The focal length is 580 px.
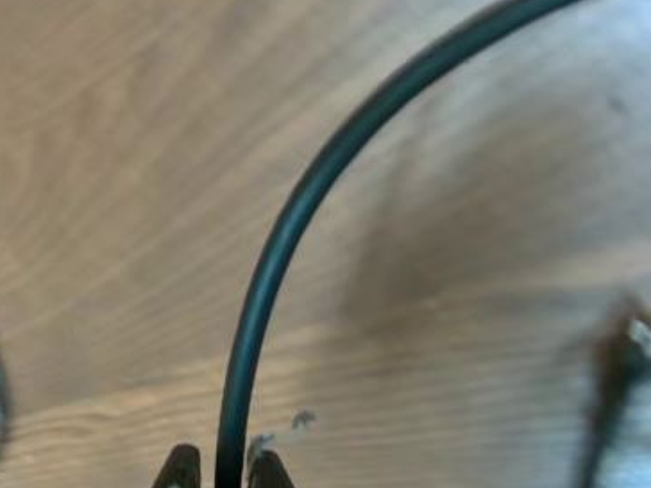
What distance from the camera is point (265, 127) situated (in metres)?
0.208

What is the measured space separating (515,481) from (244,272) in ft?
0.388

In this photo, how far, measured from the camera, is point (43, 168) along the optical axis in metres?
0.247

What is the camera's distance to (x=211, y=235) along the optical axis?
22.3cm

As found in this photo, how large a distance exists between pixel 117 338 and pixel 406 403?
0.422 feet

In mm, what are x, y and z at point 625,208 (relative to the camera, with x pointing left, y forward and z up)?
(-82, 176, 10)

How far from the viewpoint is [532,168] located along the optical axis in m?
0.182

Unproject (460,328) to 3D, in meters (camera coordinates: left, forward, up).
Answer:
(-0.043, 0.198, -0.028)

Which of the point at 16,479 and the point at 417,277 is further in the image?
the point at 16,479

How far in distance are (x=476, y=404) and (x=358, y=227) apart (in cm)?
7.1

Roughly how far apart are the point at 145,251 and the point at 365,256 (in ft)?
0.306

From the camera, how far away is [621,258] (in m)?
0.179

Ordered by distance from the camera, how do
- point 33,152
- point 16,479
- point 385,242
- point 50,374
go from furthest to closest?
1. point 16,479
2. point 50,374
3. point 33,152
4. point 385,242

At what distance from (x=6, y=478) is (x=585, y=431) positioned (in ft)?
0.946

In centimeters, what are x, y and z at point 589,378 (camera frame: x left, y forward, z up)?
(-7.9, 18.7, -4.1)

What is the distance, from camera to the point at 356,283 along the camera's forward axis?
0.206m

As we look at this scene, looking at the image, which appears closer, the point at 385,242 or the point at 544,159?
the point at 544,159

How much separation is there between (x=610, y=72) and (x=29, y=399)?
281 mm

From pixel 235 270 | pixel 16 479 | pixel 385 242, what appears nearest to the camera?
pixel 385 242

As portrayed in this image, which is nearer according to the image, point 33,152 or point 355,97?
point 355,97

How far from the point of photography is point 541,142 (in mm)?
180

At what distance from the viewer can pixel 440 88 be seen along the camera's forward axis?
186mm

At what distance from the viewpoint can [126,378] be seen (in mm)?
252
